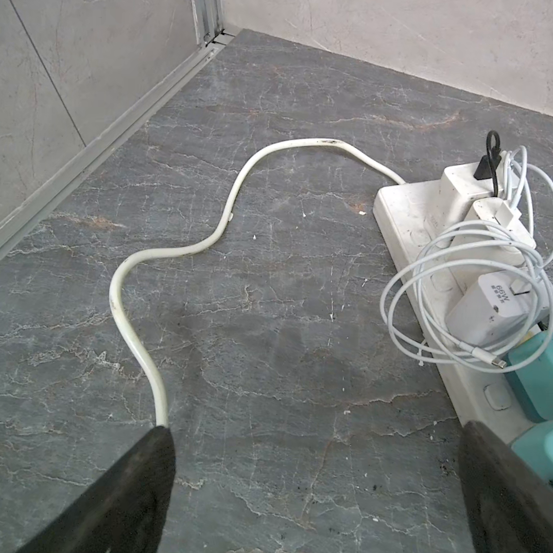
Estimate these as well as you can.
Measured along the approach axis, the fingertips are short of the white power strip @ x=481, y=395 by 10.2 centimeters.
Laterally, the white power strip @ x=481, y=395 lies away from the gripper tips by 11.0 centimeters to the right.
